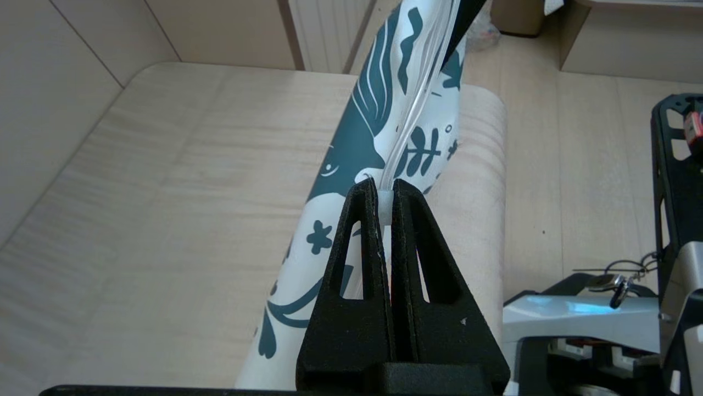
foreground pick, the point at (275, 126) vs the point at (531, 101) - the point at (275, 126)
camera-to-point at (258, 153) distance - 11 inches
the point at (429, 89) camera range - 5 inches
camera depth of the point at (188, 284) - 9 inches
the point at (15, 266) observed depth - 10 inches
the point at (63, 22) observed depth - 11 inches
